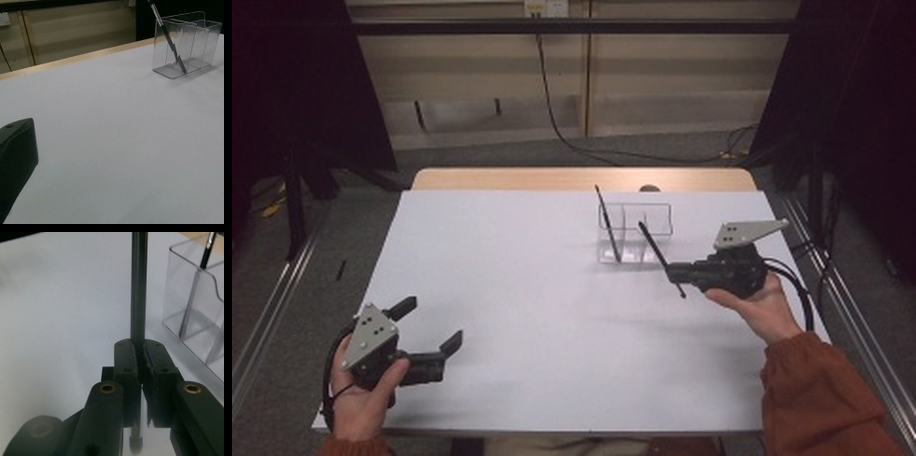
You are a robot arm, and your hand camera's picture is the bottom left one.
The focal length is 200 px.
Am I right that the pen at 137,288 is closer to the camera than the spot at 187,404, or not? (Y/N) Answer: N
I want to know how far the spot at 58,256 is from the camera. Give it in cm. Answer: 41.8
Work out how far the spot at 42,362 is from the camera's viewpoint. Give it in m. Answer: 0.249
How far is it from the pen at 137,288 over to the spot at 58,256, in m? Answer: 0.386
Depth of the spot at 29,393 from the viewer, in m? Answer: 0.223
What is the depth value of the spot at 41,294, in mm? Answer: 340
